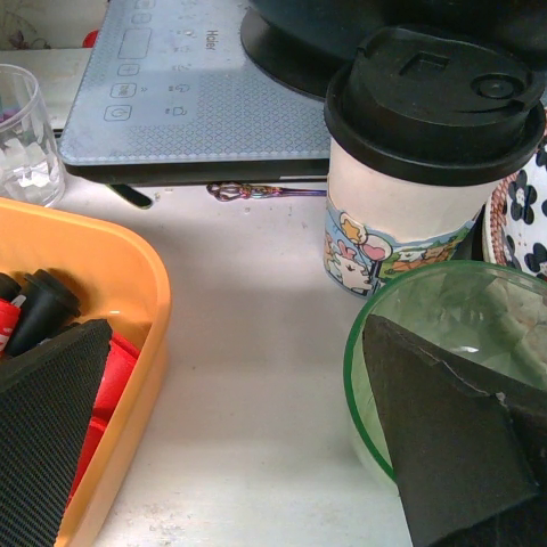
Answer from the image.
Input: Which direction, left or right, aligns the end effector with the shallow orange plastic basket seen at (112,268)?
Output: Left, judging by the image.
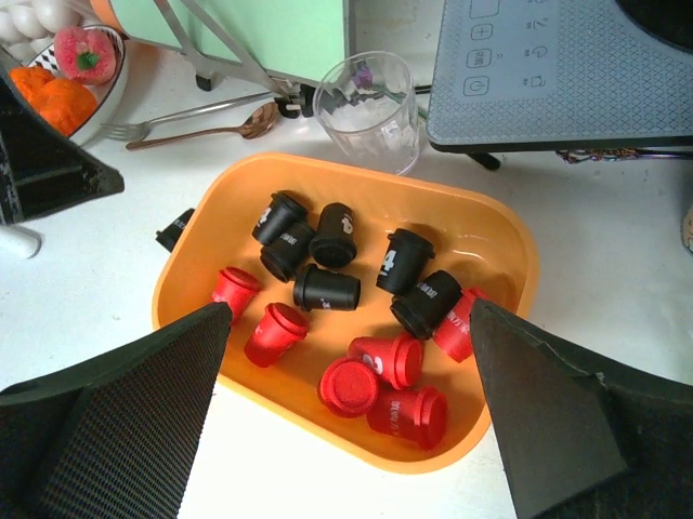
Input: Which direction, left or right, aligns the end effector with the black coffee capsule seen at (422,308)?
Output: Right, judging by the image.
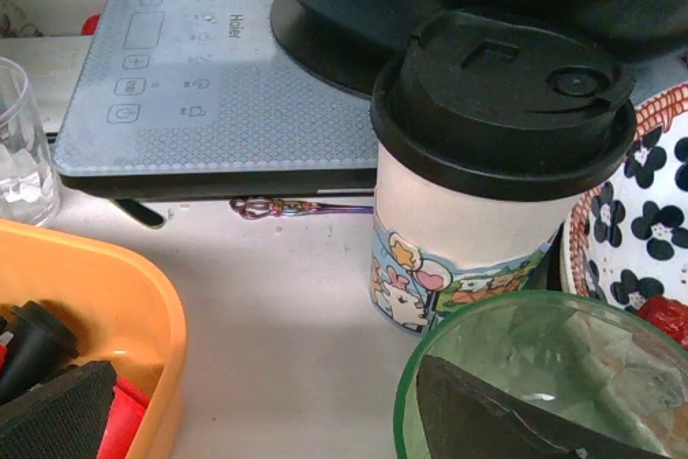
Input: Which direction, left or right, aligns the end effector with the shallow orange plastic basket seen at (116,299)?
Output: Left, judging by the image.
